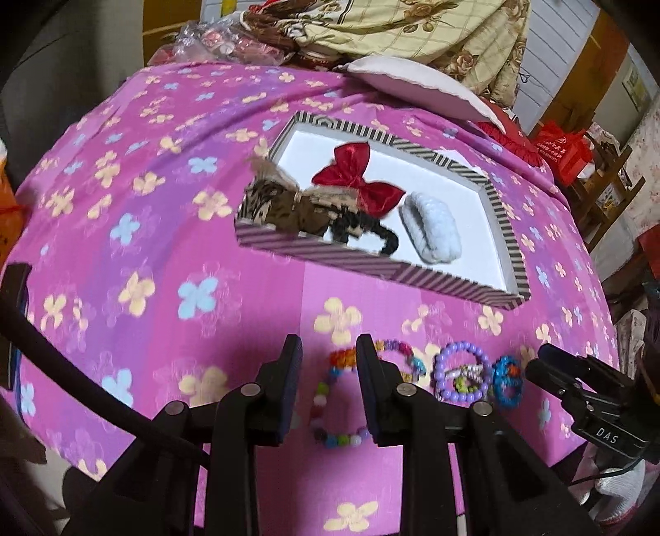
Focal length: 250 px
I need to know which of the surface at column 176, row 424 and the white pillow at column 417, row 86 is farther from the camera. Looks like the white pillow at column 417, row 86.
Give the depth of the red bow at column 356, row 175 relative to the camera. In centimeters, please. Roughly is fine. It's roughly 28 cm from the lens.
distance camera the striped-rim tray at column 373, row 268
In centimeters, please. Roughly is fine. About 23 cm from the camera.
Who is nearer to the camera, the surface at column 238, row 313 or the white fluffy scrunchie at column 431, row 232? The closer one is the surface at column 238, row 313.
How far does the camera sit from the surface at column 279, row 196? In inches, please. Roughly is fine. Around 9 in.
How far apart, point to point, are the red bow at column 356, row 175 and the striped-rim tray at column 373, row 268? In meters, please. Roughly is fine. Roughly 0.12 m in a straight line.
